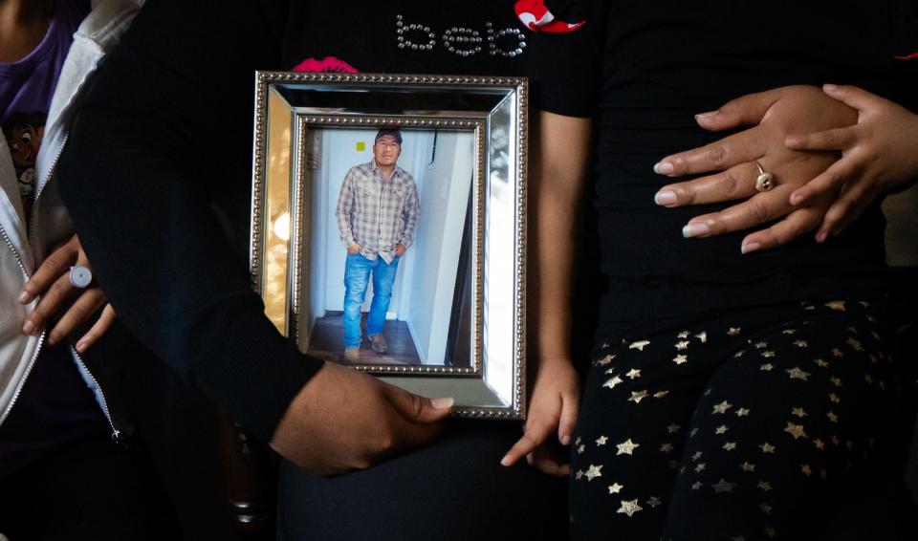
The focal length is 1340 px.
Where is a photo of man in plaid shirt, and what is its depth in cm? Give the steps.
Position in the image: (375, 237)
Edge pixels: (358, 361), (388, 130)
Size in pixels = √((388 − 358)² + (361 − 130)²) = 233 px
True size ≈ 16.7 cm
Depth = focal length × true size ÷ size in pixels = 1340 × 16.7 ÷ 233 = 96.0 cm
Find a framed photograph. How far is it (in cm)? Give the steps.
Position in the image: (397, 227)
Edge pixels: (328, 75), (480, 416)
Size in pixels = √((480 − 328)² + (416 − 75)²) = 373 px
True size ≈ 26.7 cm
Depth = focal length × true size ÷ size in pixels = 1340 × 26.7 ÷ 373 = 95.9 cm
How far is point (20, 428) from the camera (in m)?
1.003
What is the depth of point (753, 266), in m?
0.950
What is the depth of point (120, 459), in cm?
103.7
